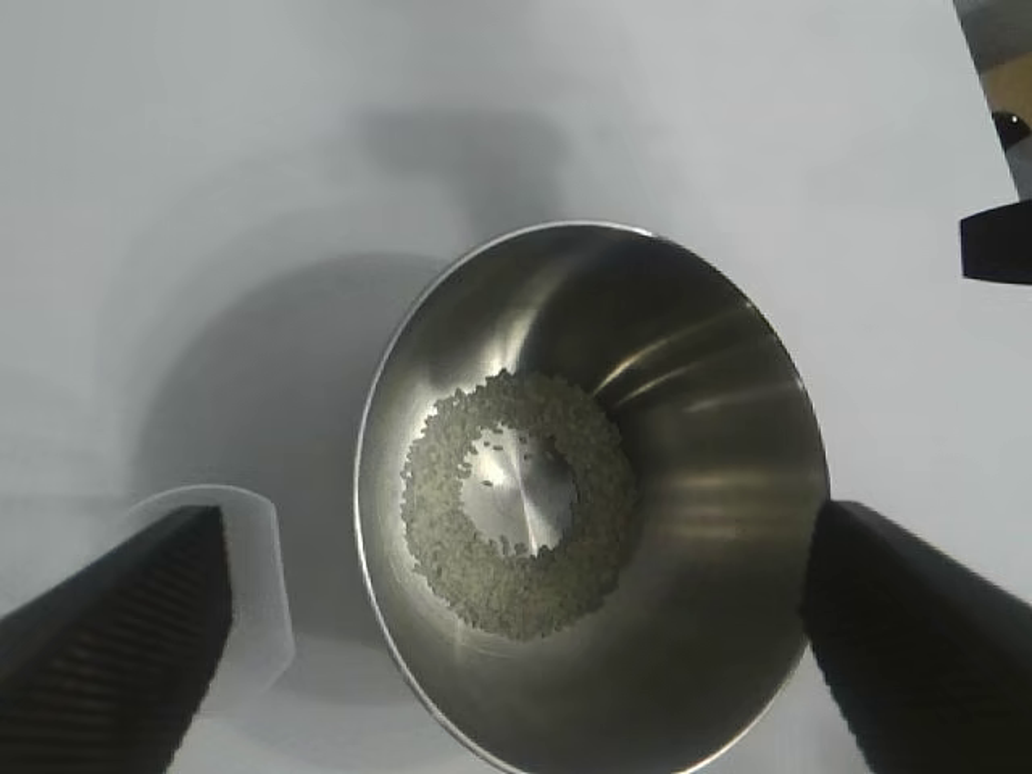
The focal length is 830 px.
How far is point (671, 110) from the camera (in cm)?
50.5
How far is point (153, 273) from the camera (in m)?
0.345
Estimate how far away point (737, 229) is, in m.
0.500
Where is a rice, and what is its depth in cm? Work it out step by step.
Location: (518, 595)
Opposite edges: (478, 386), (559, 627)
Apparent size = sqrt((559 - 478)**2 + (627 - 386)**2) = 254 px
Real size ~ 11.9 cm
Distance = focal length * real size / apparent size = 830 * 11.9 / 254 = 38.9 cm
